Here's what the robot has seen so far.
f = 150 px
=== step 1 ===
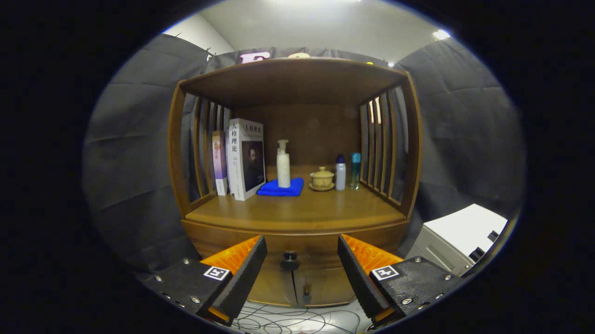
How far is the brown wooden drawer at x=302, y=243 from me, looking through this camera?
10.5in or so.
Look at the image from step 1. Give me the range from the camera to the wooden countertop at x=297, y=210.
Around 14.2in.
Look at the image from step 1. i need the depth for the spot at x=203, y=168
15.3in, roughly.
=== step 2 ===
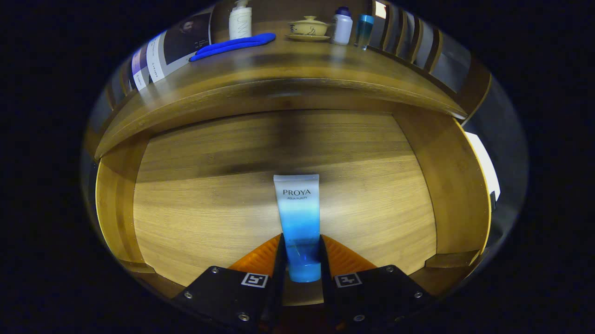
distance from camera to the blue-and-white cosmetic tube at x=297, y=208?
Around 5.2in.
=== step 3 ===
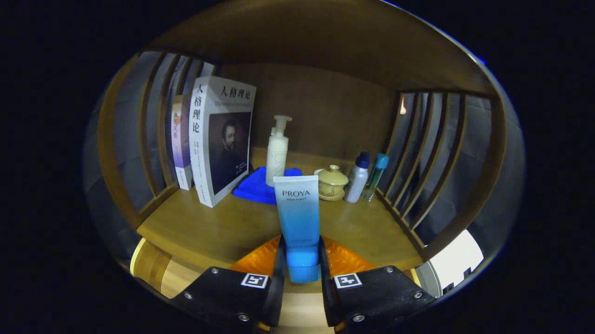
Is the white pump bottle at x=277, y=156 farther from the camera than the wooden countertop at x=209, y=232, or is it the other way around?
The white pump bottle, it's more distant.
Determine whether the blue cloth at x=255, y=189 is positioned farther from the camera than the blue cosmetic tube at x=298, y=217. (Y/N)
Y
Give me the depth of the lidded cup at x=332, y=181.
That's 12.4in.
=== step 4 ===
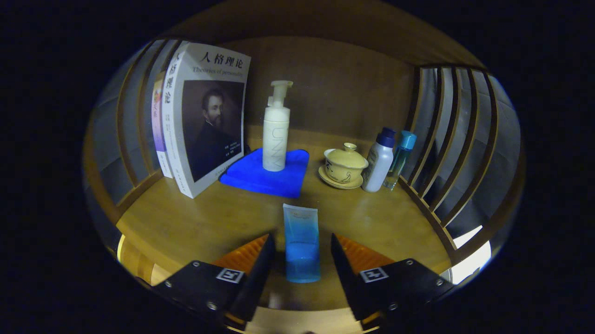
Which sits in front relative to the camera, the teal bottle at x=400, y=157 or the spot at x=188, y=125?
The spot at x=188, y=125 is nearer.
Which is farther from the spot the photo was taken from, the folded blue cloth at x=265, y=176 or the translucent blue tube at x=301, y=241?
I think the folded blue cloth.
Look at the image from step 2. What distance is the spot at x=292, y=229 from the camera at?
Approximately 5.1in.
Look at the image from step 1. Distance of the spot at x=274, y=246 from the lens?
10.6in or so.
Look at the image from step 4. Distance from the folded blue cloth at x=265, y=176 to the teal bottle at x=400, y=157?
It comes to 10.2in.
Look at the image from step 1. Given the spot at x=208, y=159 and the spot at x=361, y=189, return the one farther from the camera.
It's the spot at x=361, y=189.
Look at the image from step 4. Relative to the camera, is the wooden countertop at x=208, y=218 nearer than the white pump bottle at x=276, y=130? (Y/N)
Y
